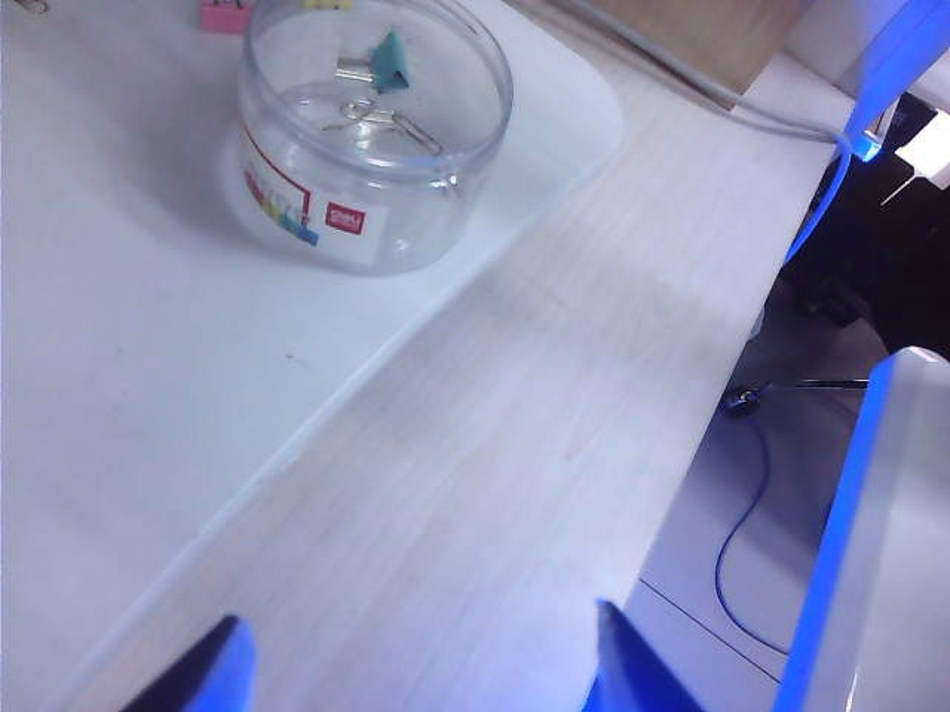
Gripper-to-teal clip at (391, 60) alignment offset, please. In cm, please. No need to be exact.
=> Left by 4 centimeters, up by 5 centimeters.
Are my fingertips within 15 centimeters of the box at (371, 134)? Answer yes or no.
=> No.
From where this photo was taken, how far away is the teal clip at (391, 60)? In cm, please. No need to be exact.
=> 32 centimeters.
